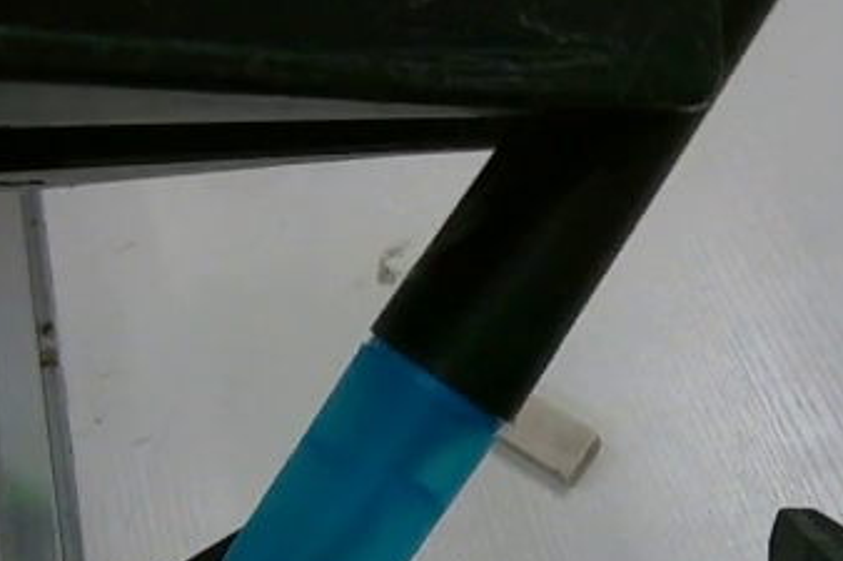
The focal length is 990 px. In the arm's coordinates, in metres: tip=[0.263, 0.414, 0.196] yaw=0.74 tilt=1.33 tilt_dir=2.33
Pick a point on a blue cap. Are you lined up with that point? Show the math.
Blue cap: at (355, 509)
Going straight down, the gripper lands at: (540, 527)
Error right in the image ≈ -0.014 m
Error up in the image ≈ -0.016 m
Image right, in the arm's axes = (cos(yaw), sin(yaw)) = (cos(0.74), sin(0.74)) = (0.738, 0.674)
Image up, in the arm's axes = (-sin(yaw), cos(yaw)) = (-0.674, 0.738)
Move = error right × image right + error up × image up = -0.014 × (0.738, 0.674) + (-0.016) × (-0.674, 0.738) = (0.000, -0.021) m
New position = tip + move = (0.263, 0.414) + (0.000, -0.021) = (0.263, 0.393) m
Length of the move = √(0.000² + (-0.021)²) = 0.021 m
Lined up (within 0.02 m)? 0.021 ≥ 0.02, so no
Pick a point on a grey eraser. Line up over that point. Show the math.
Grey eraser: at (549, 445)
Going straight down, the gripper lands at: (540, 527)
Error right in the image ≈ -0.013 m
Error up in the image ≈ 0.092 m
Image right, in the arm's axes = (cos(yaw), sin(yaw)) = (cos(0.74), sin(0.74)) = (0.738, 0.674)
Image up, in the arm's axes = (-sin(yaw), cos(yaw)) = (-0.674, 0.738)
Move = error right × image right + error up × image up = -0.013 × (0.738, 0.674) + 0.092 × (-0.674, 0.738) = (-0.072, 0.059) m
New position = tip + move = (0.263, 0.414) + (-0.072, 0.059) = (0.191, 0.473) m
Length of the move = √((-0.072)² + 0.059²) = 0.093 m
Already lined up (within 0.02 m)? 0.093 ≥ 0.02, so no
